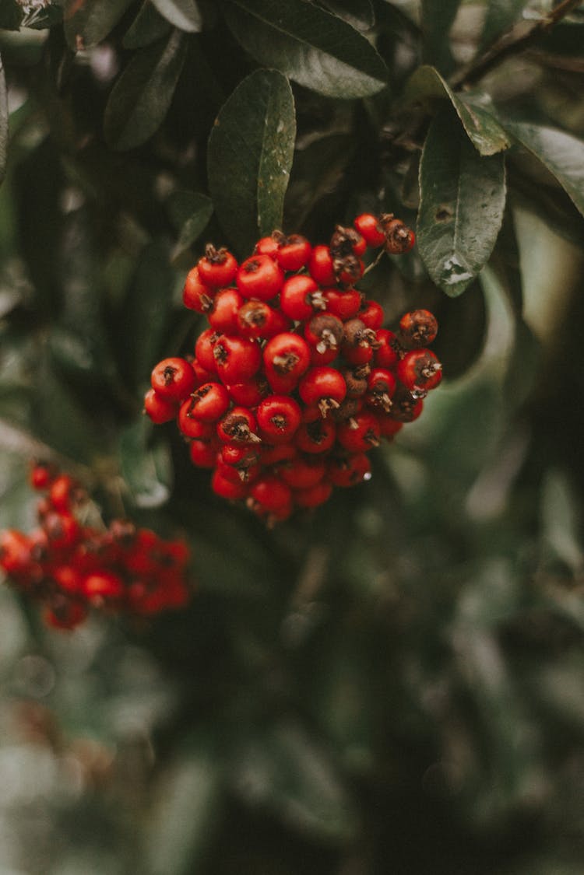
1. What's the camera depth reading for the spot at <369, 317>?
16.5 cm
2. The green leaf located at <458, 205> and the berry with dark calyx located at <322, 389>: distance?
3.8 cm
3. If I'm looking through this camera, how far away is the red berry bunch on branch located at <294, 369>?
15.5 cm
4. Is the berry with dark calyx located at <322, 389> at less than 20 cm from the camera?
Yep
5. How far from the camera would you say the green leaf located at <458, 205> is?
16.6 cm
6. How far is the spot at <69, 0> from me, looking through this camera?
16.7 cm
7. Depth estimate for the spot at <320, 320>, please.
15.6 cm
